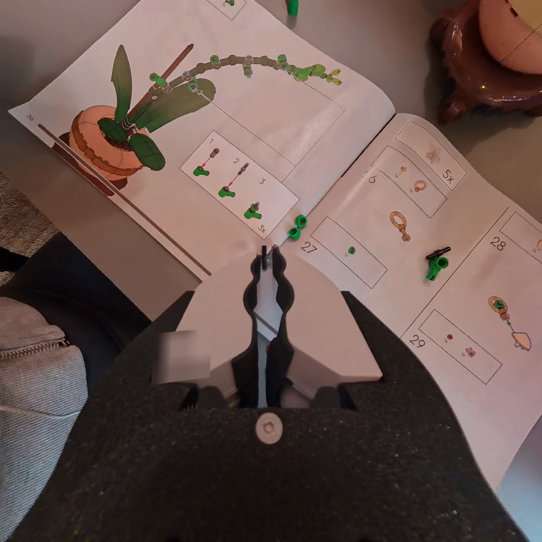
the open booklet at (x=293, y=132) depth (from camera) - 160 mm
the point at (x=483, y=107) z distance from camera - 158 mm
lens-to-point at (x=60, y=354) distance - 214 mm
